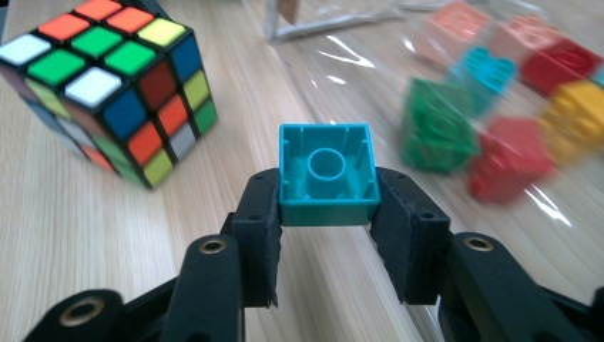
<question>Which is further off, the spot at [248, 203] or the spot at [325, 268]?</question>
<answer>the spot at [325, 268]</answer>
<question>Pick the farther one: the spot at [287, 215] or the spot at [477, 111].</question>
<answer>the spot at [477, 111]</answer>
<question>Distance to the spot at [164, 178] exceeds distance to the spot at [316, 161] by how much? Answer in m.</question>
<answer>about 0.058 m</answer>
